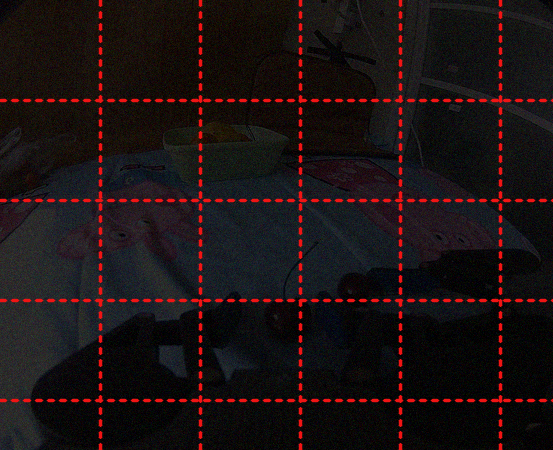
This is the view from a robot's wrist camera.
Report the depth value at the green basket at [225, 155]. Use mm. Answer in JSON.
{"value_mm": 305}
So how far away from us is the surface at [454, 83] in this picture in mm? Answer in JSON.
{"value_mm": 500}
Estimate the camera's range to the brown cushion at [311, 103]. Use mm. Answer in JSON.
{"value_mm": 584}
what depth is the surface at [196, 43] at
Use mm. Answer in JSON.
{"value_mm": 397}
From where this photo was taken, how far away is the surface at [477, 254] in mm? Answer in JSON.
{"value_mm": 157}
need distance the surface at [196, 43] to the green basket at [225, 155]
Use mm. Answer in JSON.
{"value_mm": 329}
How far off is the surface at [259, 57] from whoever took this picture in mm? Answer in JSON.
{"value_mm": 481}
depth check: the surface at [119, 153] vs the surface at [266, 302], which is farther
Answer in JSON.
{"value": "surface at [119, 153]"}
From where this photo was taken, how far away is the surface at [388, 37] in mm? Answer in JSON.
{"value_mm": 564}
